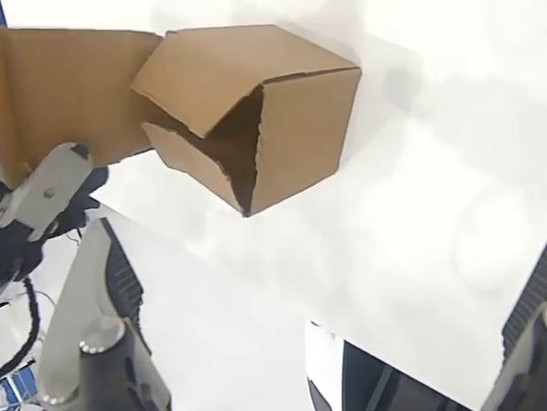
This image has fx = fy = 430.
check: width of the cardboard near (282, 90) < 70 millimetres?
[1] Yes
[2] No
[2] No
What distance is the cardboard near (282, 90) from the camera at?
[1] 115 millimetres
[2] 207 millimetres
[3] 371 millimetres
[2] 207 millimetres
